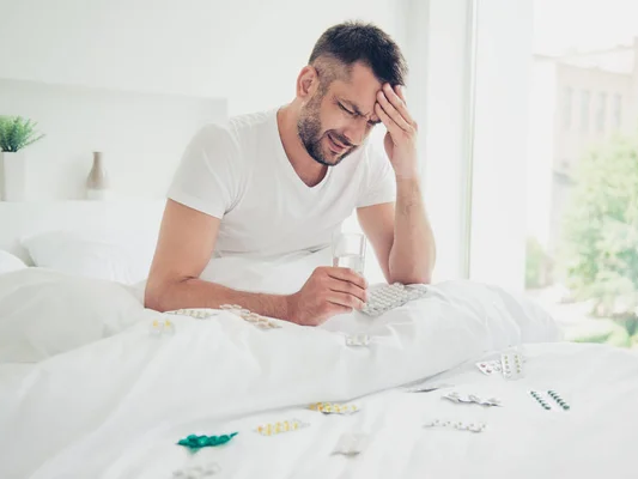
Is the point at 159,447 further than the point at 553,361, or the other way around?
the point at 553,361

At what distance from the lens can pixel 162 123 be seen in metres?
3.49

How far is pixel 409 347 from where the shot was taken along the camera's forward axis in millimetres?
1249

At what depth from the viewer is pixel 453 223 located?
4196 mm

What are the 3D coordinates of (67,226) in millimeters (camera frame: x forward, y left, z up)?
(3118, 1059, 53)

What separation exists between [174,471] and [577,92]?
357 cm

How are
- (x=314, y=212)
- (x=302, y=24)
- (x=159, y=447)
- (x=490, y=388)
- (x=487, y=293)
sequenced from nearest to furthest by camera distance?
(x=159, y=447) < (x=490, y=388) < (x=487, y=293) < (x=314, y=212) < (x=302, y=24)

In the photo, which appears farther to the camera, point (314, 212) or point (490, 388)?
point (314, 212)

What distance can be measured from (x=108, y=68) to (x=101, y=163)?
408 millimetres

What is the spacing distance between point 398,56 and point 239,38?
6.09 feet

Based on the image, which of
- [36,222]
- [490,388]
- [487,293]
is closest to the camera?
[490,388]

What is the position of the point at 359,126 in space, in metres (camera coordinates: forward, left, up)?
(1.84, -0.10, 0.28)

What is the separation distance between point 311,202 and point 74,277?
65 centimetres

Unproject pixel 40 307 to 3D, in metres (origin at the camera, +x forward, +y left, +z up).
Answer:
(1.34, 0.51, -0.12)

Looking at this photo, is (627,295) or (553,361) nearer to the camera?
(553,361)

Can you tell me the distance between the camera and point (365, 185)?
6.81 feet

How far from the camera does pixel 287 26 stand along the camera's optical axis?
145 inches

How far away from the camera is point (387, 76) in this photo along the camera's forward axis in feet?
6.00

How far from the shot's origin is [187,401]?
104cm

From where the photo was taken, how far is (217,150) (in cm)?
180

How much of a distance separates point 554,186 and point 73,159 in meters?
2.52

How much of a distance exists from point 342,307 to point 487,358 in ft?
0.95

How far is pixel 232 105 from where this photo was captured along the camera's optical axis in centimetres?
351
